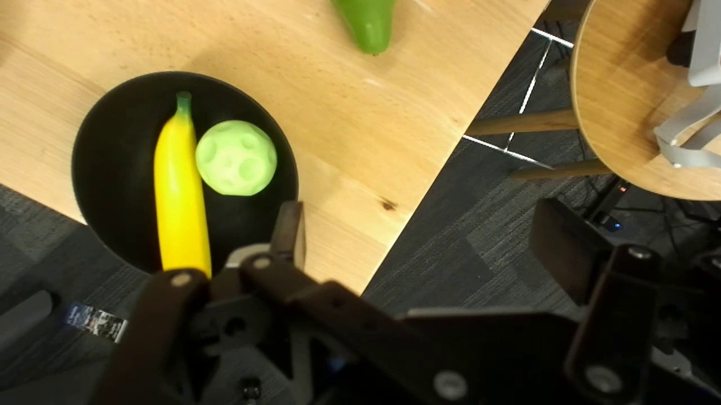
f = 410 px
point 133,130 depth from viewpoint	0.352 meters
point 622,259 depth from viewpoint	0.105 meters
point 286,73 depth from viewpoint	0.379 meters
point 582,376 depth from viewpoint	0.068 meters
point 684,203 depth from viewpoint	1.446 meters
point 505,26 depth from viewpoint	0.386 meters
